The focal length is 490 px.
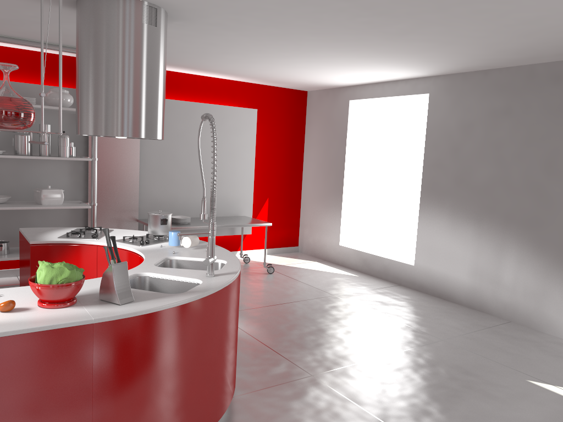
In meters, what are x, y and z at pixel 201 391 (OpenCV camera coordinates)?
(-0.41, 0.93, 2.51)

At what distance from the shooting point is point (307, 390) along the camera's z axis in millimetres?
3328

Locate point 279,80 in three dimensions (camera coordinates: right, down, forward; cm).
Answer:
(-3, -181, 677)

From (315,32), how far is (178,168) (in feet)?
9.87

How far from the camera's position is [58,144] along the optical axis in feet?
16.7

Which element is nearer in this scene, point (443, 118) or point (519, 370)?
point (519, 370)

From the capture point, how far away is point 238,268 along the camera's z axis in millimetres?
2983

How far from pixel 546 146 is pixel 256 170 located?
398 centimetres

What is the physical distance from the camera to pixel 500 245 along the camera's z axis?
511 centimetres

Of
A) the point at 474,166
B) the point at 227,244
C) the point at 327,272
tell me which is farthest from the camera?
the point at 227,244

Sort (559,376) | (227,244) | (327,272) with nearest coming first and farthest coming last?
(559,376) < (327,272) < (227,244)

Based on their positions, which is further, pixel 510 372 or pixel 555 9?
pixel 510 372

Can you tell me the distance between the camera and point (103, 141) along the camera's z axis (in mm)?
5725

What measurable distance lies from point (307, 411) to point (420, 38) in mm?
3012

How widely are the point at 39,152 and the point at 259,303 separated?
2.78 meters

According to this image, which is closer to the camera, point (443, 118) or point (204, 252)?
point (204, 252)

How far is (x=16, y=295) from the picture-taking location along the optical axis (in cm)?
224

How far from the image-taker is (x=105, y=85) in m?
3.39

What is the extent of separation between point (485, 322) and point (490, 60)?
2607mm

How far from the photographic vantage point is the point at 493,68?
5.13 m

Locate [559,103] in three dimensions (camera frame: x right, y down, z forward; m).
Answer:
(2.62, -1.01, 4.58)

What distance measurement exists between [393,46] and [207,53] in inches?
76.5

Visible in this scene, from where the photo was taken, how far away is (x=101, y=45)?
3356 mm
